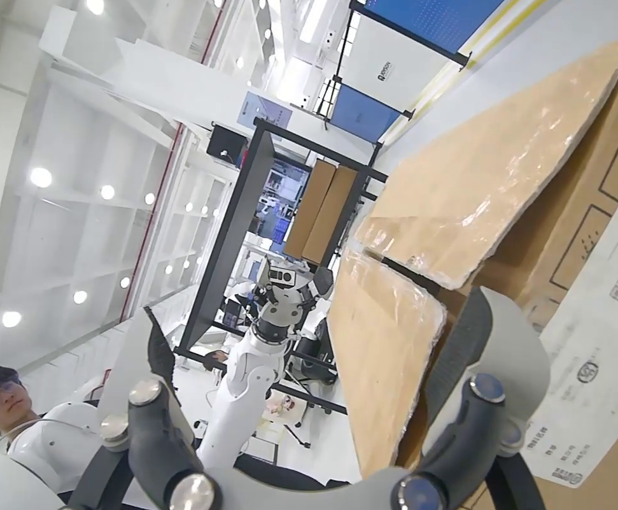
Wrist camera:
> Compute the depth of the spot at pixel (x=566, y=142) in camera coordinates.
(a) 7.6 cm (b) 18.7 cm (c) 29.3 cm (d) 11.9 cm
d
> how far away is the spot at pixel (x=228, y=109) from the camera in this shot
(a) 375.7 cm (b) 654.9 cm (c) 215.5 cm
a
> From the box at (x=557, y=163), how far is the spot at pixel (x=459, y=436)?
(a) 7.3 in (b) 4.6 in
b
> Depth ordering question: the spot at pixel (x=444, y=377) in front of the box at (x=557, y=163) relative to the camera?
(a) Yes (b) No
a
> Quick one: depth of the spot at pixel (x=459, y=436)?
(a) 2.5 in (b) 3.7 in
a
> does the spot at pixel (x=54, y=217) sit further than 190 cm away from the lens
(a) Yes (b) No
a
